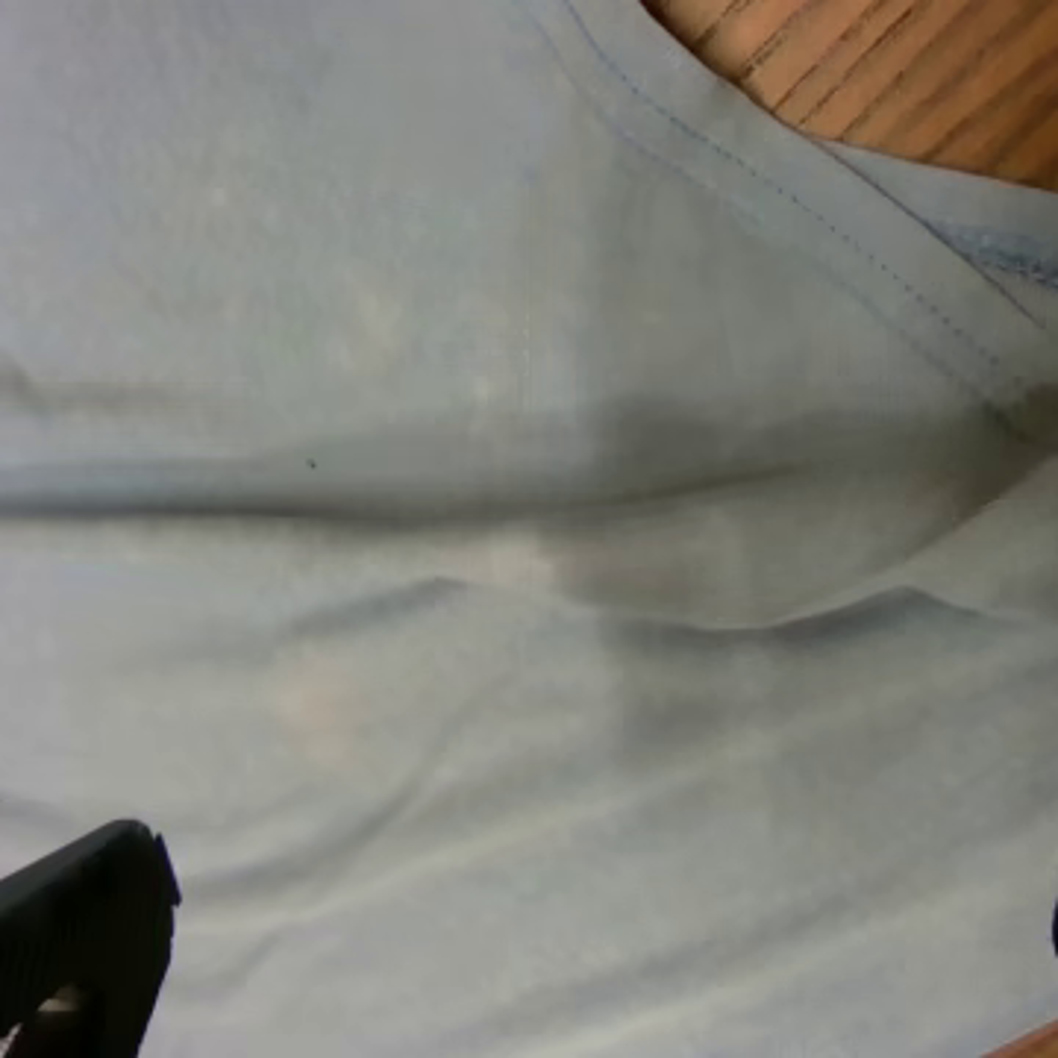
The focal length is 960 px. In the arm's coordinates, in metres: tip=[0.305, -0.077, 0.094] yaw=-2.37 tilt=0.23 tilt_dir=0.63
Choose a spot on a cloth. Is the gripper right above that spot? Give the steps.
Cloth: pixel (580, 504)
Spot straight below the gripper: (733, 512)
Gap right in the picture ≈ -0.032 m
Gap up in the picture ≈ -0.003 m
Picture right, in the arm's axes = (cos(yaw), sin(yaw)) = (cos(-2.37), sin(-2.37)) = (-0.717, -0.697)
Picture up, in the arm's axes = (-sin(yaw), cos(yaw)) = (0.697, -0.717)
Move = gap right × picture right + gap up × picture up = -0.032 × (-0.717, -0.697) + (-0.003) × (0.697, -0.717) = (0.021, 0.024) m
New position = tip + move = (0.305, -0.077) + (0.021, 0.024) = (0.326, -0.053) m
Distance to move = √(0.021² + 0.024²) = 0.032 m
Lined up (within 0.02 m)? 0.032 ≥ 0.02, so no
